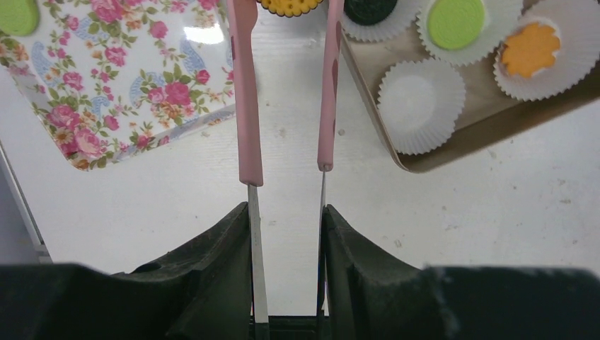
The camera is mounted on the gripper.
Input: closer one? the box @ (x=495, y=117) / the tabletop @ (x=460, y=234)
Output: The box
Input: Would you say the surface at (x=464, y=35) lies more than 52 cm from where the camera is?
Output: No
